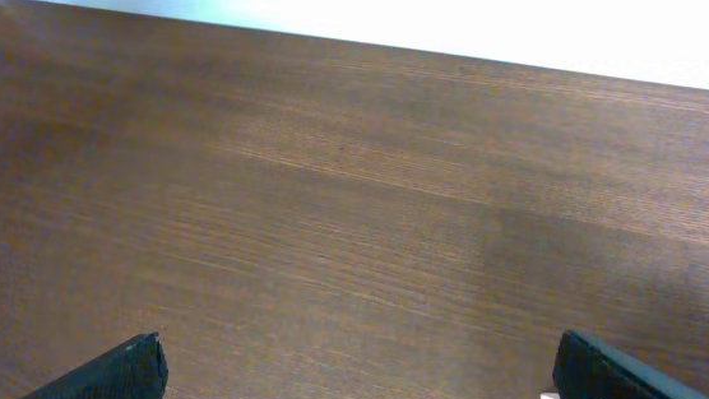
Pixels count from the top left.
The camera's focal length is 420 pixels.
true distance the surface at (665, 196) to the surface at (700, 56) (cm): 12
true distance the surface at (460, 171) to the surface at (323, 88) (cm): 16
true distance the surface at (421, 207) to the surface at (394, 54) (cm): 17
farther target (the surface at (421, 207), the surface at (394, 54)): surface at (394, 54)
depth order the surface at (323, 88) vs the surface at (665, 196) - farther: surface at (323, 88)
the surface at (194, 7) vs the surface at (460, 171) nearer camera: surface at (460, 171)
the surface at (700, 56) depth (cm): 34
